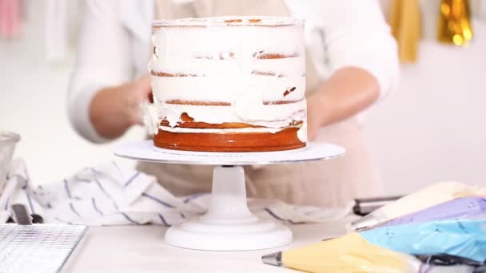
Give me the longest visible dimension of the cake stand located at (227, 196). 1.0 feet
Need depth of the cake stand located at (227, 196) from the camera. 5.5 feet
